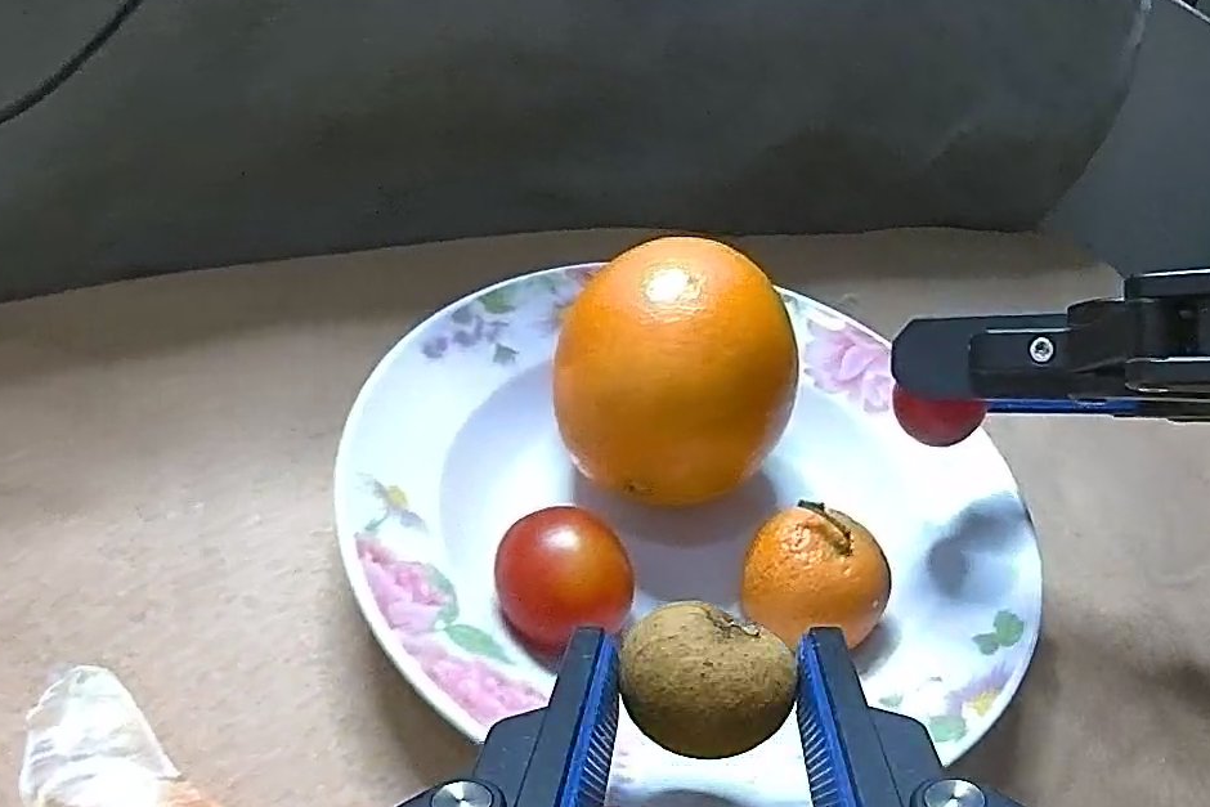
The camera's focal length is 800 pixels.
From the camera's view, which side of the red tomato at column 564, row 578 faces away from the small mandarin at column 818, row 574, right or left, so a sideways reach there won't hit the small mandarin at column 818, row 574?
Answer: left
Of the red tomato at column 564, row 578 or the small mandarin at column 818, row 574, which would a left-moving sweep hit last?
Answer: the red tomato
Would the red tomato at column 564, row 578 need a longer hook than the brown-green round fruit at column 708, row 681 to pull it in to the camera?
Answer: yes
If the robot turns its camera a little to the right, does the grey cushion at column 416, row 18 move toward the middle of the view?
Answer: no
